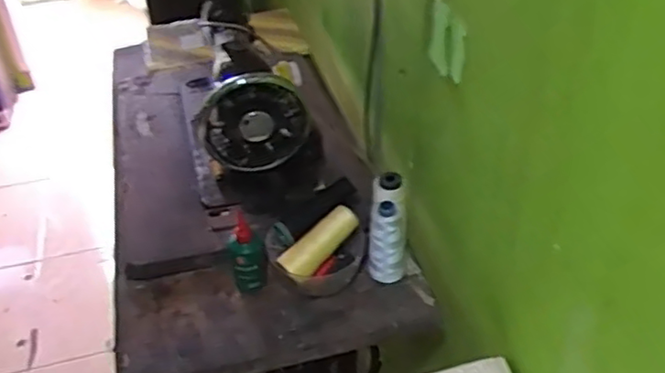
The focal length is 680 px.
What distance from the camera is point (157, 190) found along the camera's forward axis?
3.456 feet

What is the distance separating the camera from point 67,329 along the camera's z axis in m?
1.81

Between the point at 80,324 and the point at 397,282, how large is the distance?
122.2 cm

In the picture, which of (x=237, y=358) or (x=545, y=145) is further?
(x=237, y=358)

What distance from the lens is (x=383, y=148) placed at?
105.0cm

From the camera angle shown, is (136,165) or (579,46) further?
(136,165)

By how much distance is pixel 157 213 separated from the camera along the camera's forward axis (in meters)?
1.02

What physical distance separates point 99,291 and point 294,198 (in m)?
1.14

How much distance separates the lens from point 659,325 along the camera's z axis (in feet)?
1.57

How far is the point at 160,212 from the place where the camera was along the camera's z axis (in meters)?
1.02

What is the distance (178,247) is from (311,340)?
0.23 metres

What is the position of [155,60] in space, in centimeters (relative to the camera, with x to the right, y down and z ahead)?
(-35.3, -25.1, 135.9)

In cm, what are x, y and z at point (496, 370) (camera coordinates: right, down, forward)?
(18.2, 20.4, 75.4)

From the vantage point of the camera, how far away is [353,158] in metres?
1.08

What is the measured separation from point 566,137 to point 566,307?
15.4cm

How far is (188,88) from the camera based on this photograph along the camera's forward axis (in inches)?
48.40

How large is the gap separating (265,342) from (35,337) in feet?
4.06

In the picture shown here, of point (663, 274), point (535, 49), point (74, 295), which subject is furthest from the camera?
point (74, 295)

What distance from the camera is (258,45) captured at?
1.10m

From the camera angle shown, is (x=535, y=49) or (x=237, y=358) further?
(x=237, y=358)

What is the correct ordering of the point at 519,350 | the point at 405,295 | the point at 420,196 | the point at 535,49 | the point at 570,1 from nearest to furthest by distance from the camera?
the point at 570,1 → the point at 535,49 → the point at 519,350 → the point at 405,295 → the point at 420,196

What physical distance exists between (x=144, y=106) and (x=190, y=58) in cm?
13.0

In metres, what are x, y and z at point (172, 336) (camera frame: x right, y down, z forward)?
(-0.194, 0.182, 0.826)
